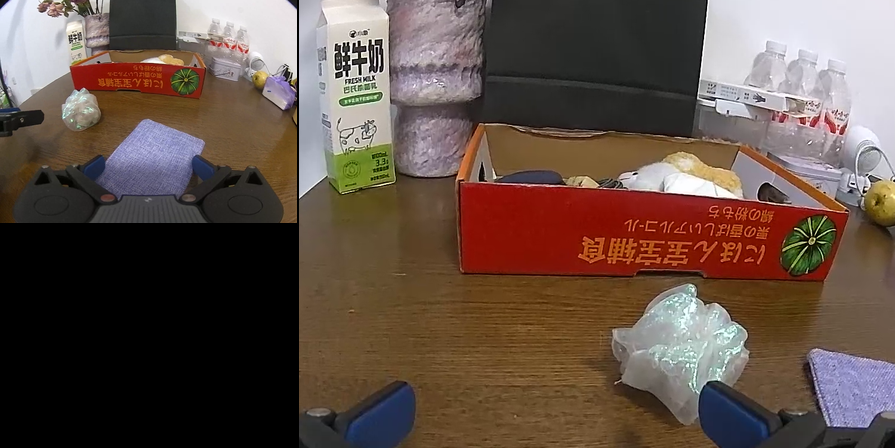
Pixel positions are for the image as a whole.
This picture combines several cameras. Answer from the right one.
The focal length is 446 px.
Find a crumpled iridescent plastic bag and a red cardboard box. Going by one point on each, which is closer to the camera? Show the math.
Crumpled iridescent plastic bag: pixel (679, 349), depth ≈ 19.1 cm
Red cardboard box: pixel (649, 235), depth ≈ 31.9 cm
Compare the depths: 19.1 < 31.9
Closer: crumpled iridescent plastic bag
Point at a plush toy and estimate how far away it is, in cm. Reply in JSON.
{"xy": [683, 180], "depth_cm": 40.3}
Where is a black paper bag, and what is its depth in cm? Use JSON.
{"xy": [596, 26], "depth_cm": 45.2}
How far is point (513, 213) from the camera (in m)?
0.301
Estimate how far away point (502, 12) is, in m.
0.439
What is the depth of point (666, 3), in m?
0.436
